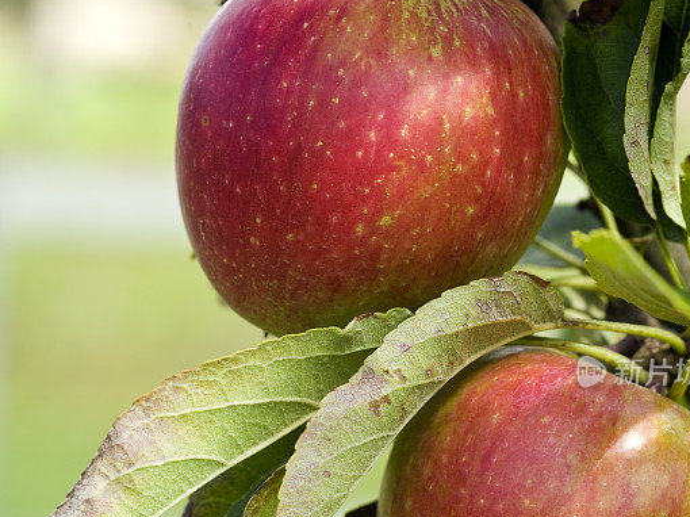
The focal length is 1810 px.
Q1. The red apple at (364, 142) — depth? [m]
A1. 0.349 meters

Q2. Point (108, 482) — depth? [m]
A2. 0.331 meters

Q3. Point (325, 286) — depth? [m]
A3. 0.360 meters

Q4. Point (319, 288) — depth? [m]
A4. 0.361 meters

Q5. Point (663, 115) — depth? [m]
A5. 0.350 meters

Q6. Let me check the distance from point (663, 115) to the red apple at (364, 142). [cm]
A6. 5.8 centimeters

